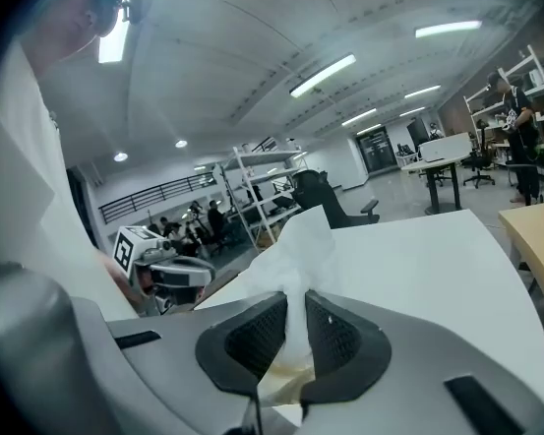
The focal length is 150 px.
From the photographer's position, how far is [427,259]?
211 millimetres

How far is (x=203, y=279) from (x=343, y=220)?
43.06 inches

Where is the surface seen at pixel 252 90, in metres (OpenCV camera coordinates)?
(-0.424, -2.243, 2.193)

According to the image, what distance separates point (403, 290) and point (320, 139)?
5913mm

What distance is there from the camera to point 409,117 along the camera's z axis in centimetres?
340.7

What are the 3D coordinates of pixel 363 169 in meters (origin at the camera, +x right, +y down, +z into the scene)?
(3.391, -1.839, 4.804)

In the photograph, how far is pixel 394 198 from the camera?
8.872 ft

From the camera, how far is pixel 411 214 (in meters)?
1.755

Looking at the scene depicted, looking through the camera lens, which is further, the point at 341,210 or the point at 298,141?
the point at 298,141

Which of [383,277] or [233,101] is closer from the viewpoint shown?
[383,277]

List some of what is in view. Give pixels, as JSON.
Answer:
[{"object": "white tissue", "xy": [296, 256]}]

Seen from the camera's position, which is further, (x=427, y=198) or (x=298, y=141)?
(x=298, y=141)

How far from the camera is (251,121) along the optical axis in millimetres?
3294

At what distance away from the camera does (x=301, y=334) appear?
9.2 cm

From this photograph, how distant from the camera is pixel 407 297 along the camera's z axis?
6.84 inches

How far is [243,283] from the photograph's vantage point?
20.59 inches

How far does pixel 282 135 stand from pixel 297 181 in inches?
144.19

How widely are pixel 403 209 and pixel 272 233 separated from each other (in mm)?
2412
